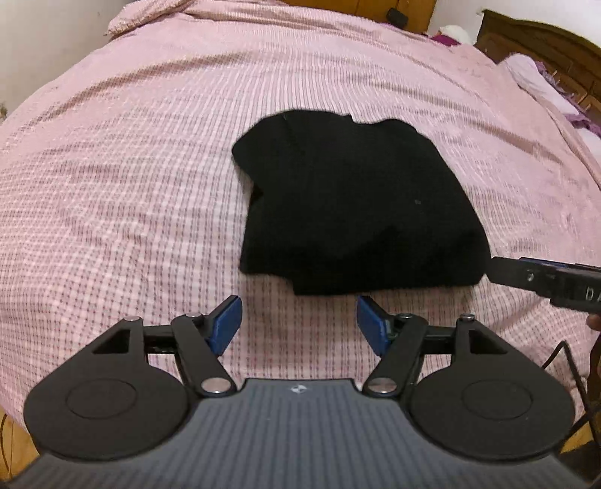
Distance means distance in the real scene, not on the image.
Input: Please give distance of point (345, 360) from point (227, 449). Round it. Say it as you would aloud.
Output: Eighteen centimetres
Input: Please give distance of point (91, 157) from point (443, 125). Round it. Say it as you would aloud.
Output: Fifty-eight centimetres
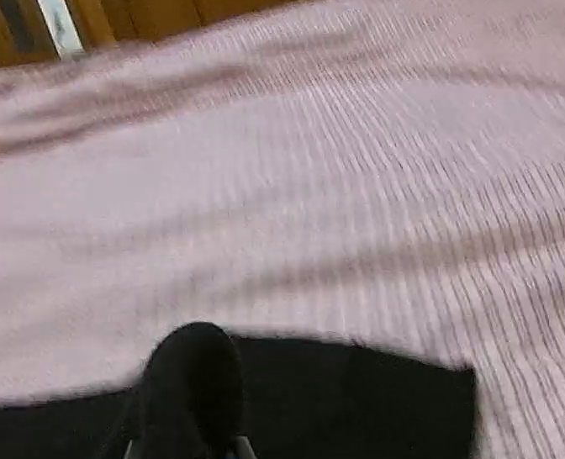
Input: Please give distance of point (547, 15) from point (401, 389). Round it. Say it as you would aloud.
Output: Seventy-four centimetres
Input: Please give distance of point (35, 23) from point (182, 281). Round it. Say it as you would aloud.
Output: Three hundred twenty-nine centimetres
